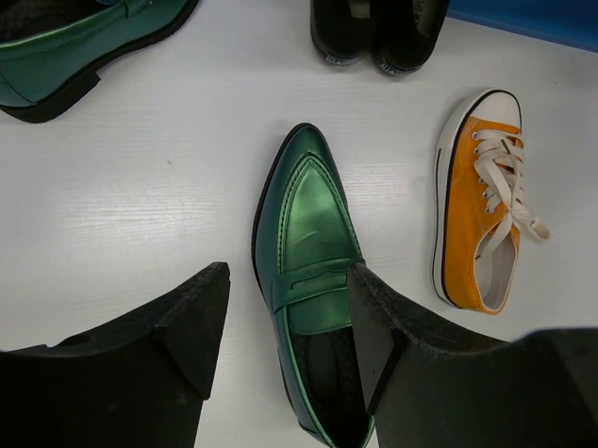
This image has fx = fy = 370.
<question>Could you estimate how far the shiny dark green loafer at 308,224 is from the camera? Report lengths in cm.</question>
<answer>34.4 cm</answer>
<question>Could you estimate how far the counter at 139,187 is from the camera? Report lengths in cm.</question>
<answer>36.7 cm</answer>
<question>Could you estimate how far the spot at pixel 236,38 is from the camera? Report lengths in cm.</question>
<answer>38.8 cm</answer>
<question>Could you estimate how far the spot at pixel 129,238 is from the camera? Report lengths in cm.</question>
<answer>36.4 cm</answer>
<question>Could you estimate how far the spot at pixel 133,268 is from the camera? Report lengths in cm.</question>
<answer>36.4 cm</answer>
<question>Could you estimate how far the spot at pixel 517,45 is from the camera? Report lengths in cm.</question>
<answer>45.6 cm</answer>
